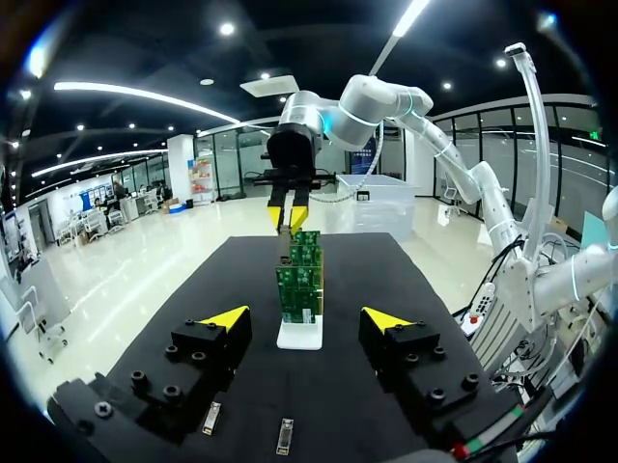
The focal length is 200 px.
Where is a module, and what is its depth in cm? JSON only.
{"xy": [301, 270], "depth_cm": 29.6}
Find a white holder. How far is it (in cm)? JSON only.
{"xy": [296, 337], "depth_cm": 33.5}
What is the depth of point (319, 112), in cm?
39.4
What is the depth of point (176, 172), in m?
4.980
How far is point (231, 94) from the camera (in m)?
3.173
